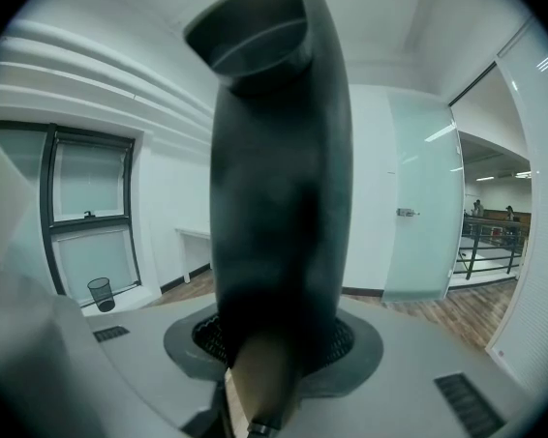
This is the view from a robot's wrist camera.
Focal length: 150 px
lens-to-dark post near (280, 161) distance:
0.05 metres
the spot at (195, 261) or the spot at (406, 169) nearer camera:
The spot at (406, 169)
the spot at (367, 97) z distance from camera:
1.20 metres
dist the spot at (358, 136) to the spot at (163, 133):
2.17 metres
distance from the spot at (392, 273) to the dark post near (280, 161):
1.91 metres
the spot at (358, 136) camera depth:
1.32 metres
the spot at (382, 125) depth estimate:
1.19 metres
